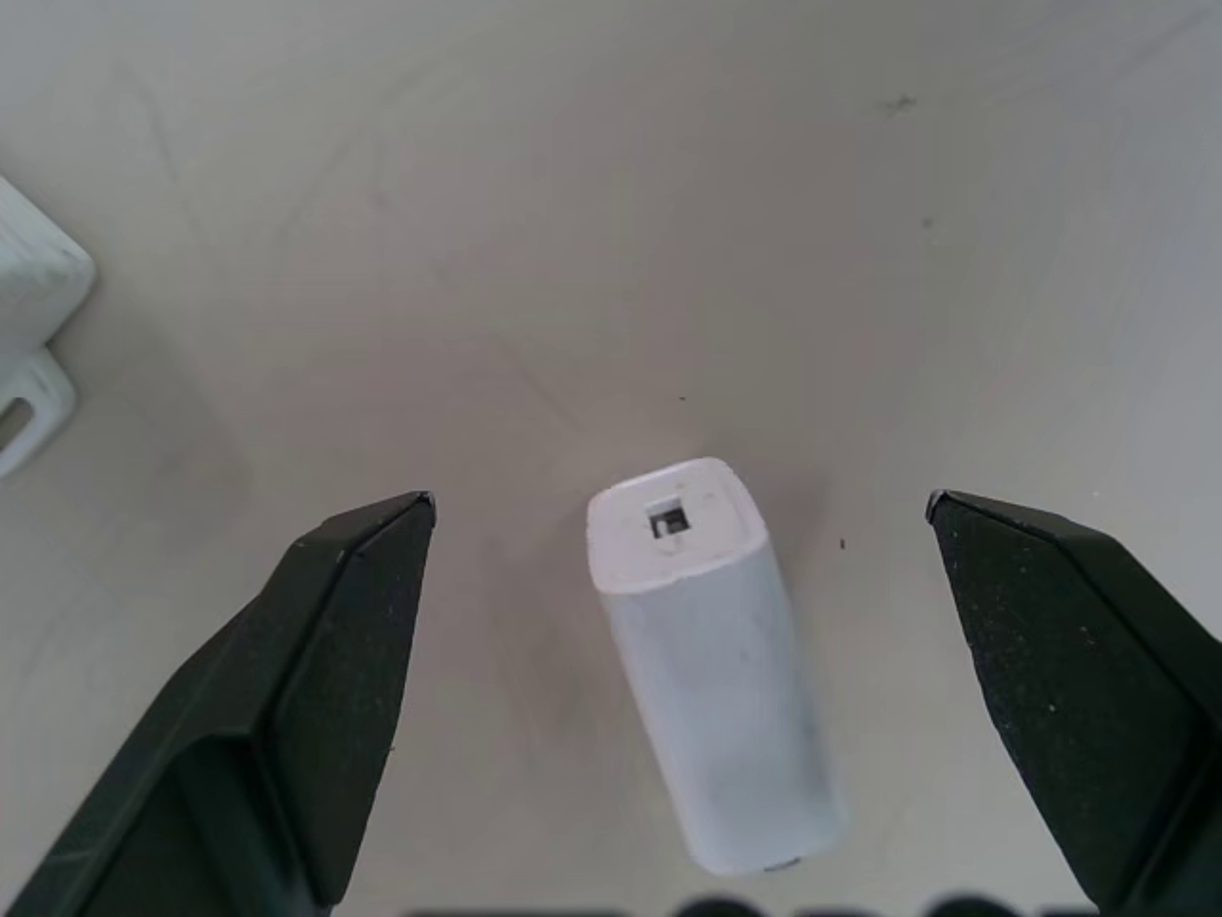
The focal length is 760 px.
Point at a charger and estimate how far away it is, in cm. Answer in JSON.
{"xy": [709, 661], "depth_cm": 9.6}
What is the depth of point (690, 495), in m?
0.112
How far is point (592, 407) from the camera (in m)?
0.124
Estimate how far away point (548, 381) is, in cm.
12.3
